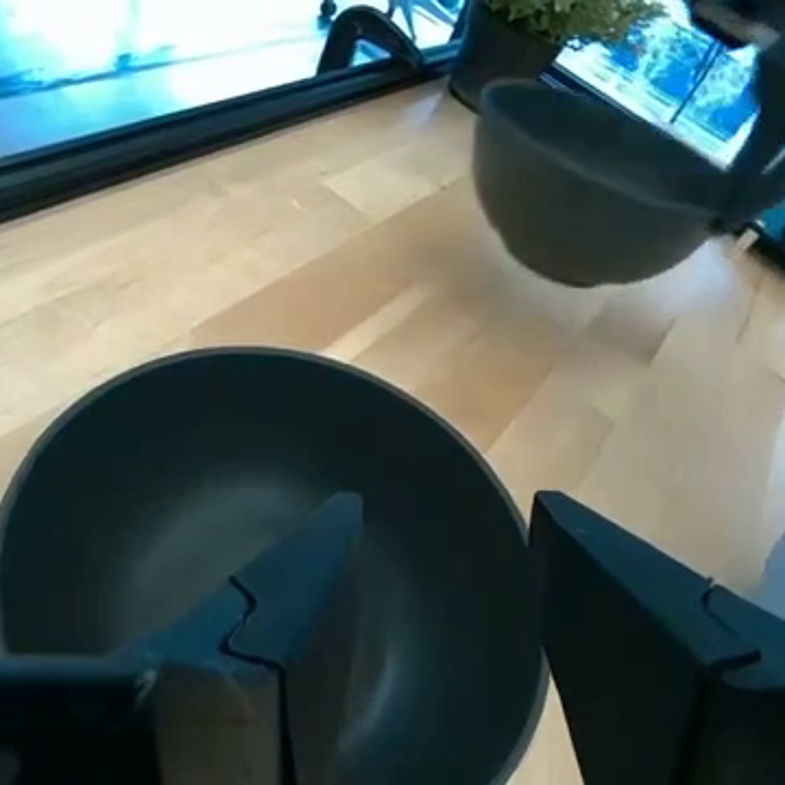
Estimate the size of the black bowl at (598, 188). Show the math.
Physical span ~ 12.4 cm
Edges: (474, 161), (709, 230)
Apparent span = sqrt((709 - 474)**2 + (230 - 161)**2) = 245 px
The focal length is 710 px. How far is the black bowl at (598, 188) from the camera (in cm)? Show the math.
Depth = focal length * physical span / apparent span = 710 * 12.4 / 245 = 35.9 cm
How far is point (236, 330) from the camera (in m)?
0.347
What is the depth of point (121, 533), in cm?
22.0
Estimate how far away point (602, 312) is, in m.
0.486
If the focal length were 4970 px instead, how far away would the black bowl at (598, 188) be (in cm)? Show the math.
Depth = focal length * physical span / apparent span = 4970 * 12.4 / 245 = 251.5 cm
